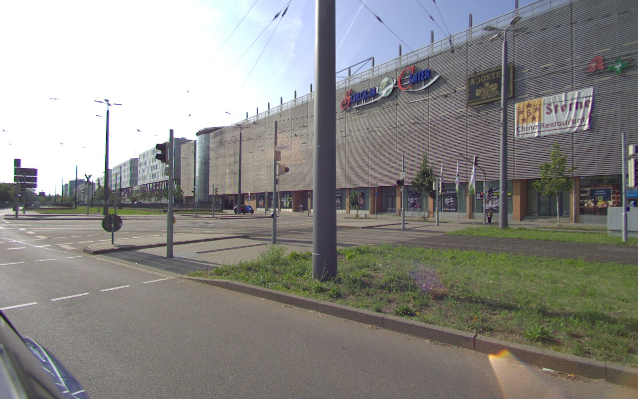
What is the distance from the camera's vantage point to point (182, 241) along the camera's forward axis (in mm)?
12496

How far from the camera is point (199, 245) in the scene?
11865 millimetres

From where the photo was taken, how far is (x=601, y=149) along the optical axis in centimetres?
3192

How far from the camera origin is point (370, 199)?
177 ft

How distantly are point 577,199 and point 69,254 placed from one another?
135 ft

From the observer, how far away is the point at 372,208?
53.8 meters

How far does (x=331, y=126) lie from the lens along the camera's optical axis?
5.98 metres

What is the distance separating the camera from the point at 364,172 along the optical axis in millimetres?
54900

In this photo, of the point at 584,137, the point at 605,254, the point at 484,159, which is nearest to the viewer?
the point at 605,254

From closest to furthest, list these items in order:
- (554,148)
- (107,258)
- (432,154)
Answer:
(107,258) → (554,148) → (432,154)

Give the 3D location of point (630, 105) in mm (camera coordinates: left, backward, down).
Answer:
(-28690, -30091, -8178)

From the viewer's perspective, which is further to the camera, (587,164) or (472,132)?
(472,132)

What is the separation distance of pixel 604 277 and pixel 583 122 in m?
34.1

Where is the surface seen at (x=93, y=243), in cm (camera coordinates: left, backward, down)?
(891, -1337, 175)

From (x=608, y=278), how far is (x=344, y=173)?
5163 centimetres

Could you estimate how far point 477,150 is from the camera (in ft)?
135

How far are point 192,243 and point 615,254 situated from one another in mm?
14357

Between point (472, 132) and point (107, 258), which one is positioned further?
point (472, 132)

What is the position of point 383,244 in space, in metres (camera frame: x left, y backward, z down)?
(-2.80, -13.36, 1.82)

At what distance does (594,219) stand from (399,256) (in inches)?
1321

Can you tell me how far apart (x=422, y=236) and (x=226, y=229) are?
11959 mm

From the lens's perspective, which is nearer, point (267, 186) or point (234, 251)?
point (234, 251)

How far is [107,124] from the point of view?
122 feet
